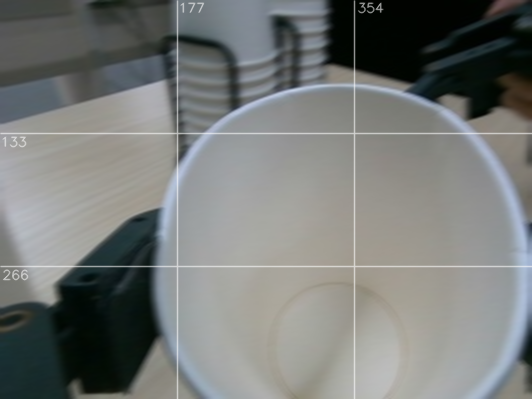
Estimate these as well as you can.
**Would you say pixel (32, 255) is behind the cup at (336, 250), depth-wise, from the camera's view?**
Yes

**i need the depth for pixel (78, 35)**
1552 millimetres

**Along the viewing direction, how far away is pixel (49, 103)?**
1689 millimetres

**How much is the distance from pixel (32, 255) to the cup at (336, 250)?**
236 millimetres

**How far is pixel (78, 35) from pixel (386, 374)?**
1804 millimetres

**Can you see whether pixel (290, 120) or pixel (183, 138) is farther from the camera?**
Pixel (183, 138)

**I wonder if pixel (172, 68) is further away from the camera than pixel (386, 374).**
Yes

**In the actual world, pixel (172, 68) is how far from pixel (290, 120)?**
231 millimetres

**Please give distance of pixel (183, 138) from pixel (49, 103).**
1674 millimetres

